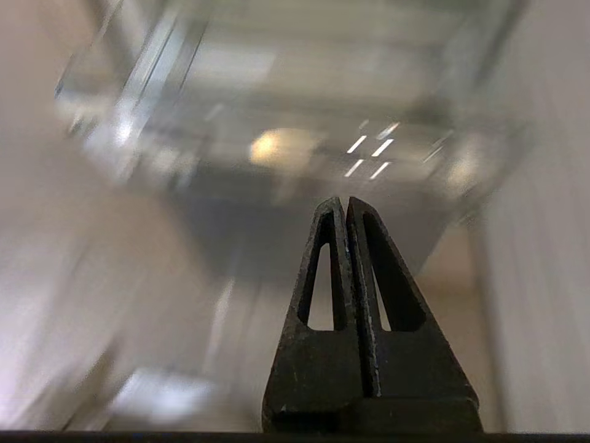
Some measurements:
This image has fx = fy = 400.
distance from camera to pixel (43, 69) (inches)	28.1
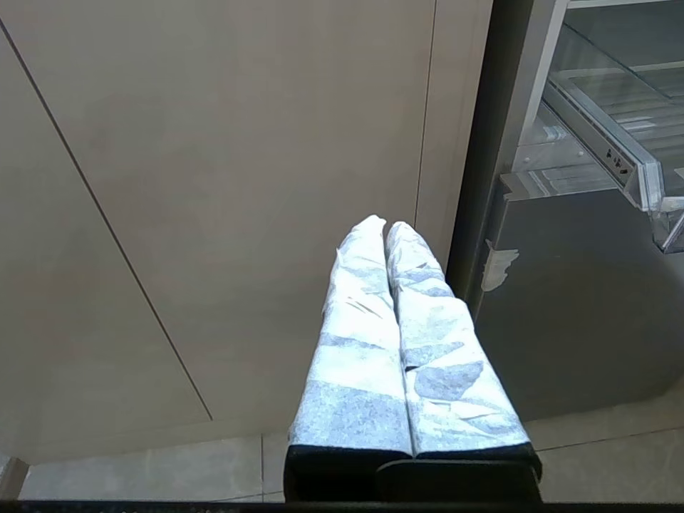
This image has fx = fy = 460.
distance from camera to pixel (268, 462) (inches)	47.6
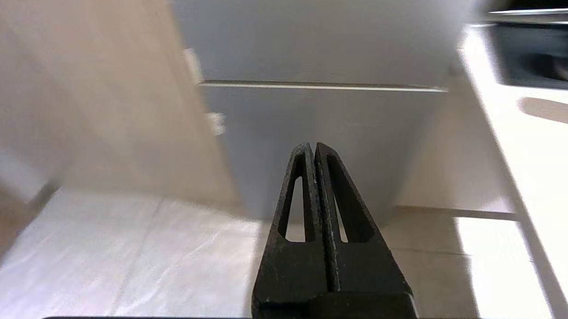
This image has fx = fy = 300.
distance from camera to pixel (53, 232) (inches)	58.2
